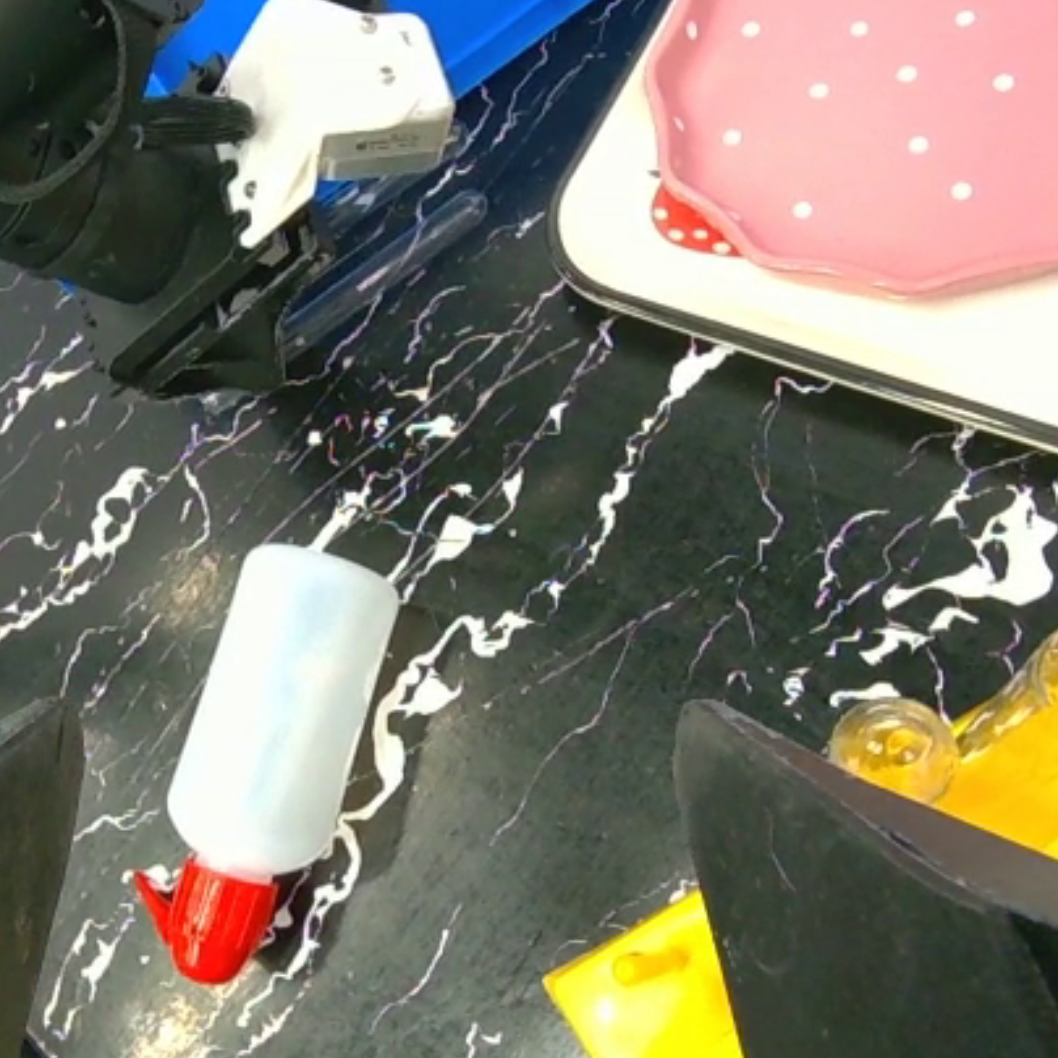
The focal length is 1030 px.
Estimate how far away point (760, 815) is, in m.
0.115
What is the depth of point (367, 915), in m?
0.365
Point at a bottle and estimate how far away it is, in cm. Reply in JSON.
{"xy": [310, 619], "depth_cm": 34.9}
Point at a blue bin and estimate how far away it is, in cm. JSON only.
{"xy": [491, 3], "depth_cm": 42.8}
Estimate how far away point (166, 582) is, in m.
0.438
